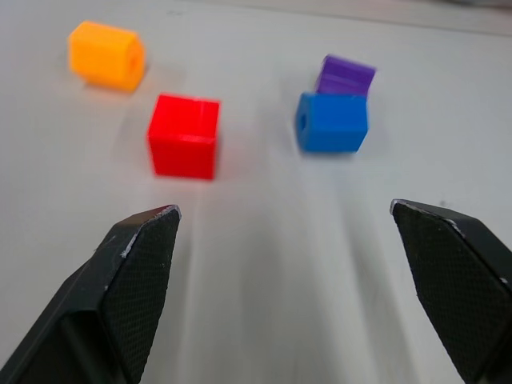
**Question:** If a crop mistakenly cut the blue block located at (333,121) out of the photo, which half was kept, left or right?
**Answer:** left

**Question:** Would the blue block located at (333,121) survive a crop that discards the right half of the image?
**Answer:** no

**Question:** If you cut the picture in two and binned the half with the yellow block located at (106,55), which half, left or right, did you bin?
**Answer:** left

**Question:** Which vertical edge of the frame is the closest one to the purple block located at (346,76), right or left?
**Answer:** right

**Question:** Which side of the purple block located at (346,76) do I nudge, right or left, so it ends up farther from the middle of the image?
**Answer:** left

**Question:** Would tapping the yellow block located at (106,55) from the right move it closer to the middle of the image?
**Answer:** no

